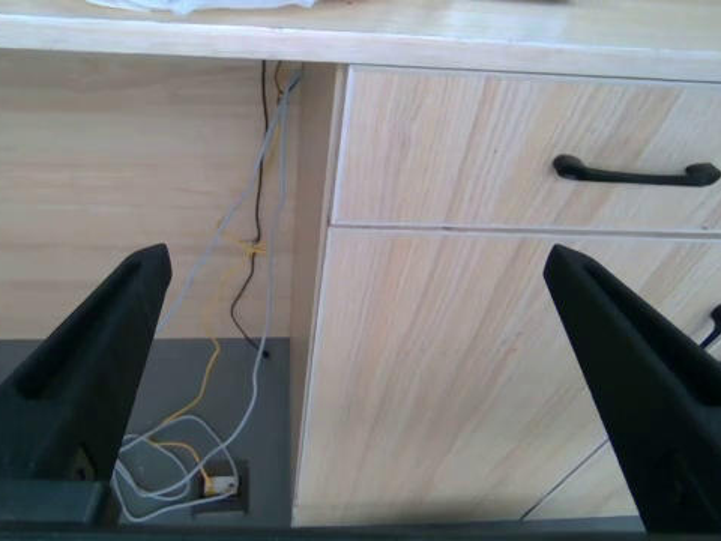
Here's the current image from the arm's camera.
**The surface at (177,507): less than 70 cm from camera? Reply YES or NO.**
NO

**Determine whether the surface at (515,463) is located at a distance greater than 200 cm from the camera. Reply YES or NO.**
NO

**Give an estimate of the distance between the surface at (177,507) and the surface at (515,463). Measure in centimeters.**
Approx. 65.1 cm

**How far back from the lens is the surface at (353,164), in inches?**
Approx. 13.4 in

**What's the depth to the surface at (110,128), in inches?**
Approx. 31.0 in

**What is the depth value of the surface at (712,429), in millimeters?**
Approx. 79 mm

